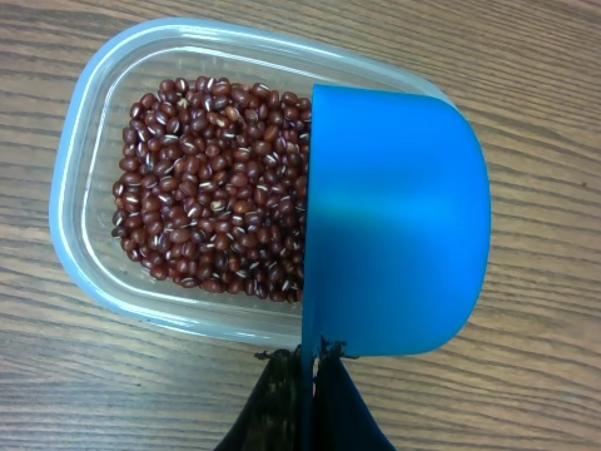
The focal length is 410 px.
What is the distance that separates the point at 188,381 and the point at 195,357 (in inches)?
0.51

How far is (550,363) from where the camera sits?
244 mm

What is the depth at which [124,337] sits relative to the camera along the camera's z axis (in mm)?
215

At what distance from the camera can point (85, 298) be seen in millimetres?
213

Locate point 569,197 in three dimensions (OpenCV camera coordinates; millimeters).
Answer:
(170, -18, 248)

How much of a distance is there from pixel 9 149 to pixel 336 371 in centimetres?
21.4

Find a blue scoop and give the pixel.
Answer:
(395,226)

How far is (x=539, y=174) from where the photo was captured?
24.6 centimetres

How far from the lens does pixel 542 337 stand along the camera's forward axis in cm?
24.4

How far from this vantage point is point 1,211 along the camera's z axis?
0.21m

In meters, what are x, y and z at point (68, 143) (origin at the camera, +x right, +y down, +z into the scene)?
(-0.081, -0.029, 0.144)

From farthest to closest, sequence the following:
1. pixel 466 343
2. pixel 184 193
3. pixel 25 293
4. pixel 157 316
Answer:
pixel 466 343, pixel 25 293, pixel 184 193, pixel 157 316

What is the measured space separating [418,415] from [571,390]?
10.1 centimetres

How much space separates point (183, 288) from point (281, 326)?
0.04m

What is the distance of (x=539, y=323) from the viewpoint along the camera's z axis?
244 millimetres

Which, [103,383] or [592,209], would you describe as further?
[592,209]

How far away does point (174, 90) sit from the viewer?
0.569ft

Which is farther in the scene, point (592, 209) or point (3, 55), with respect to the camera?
point (592, 209)
